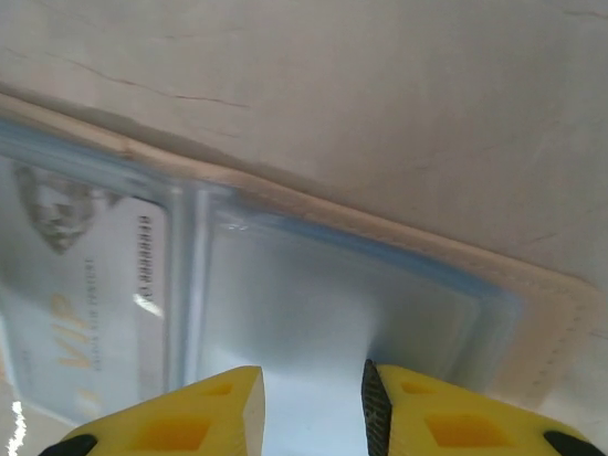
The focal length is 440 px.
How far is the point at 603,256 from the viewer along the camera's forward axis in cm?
7.7

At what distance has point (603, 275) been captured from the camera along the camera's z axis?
3.10 inches

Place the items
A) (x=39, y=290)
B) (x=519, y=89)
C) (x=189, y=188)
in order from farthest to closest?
(x=39, y=290), (x=189, y=188), (x=519, y=89)

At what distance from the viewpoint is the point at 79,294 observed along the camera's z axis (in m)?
0.115

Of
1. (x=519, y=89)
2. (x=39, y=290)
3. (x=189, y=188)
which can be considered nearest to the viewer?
(x=519, y=89)

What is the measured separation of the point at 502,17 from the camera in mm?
67

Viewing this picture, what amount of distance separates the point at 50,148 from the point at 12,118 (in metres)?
0.017

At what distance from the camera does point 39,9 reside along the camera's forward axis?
0.304 feet

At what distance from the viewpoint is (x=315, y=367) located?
101mm

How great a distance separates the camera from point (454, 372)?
0.310 feet

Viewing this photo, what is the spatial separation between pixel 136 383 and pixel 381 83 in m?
0.104

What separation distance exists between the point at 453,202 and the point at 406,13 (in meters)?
0.034

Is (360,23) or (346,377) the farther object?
(346,377)

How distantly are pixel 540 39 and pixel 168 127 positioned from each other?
0.239 feet

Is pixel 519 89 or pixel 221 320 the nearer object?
pixel 519 89

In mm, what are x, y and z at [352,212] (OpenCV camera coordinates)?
(10, -3, 89)

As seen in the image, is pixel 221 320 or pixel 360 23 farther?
pixel 221 320

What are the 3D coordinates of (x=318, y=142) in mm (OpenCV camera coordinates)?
(3, -17, 85)

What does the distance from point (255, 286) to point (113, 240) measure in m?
0.037

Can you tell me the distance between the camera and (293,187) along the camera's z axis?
0.091m

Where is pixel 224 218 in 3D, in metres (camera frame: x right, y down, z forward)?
(-0.017, -0.002, 0.093)

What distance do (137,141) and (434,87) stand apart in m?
0.065

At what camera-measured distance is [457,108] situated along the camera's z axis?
75 millimetres
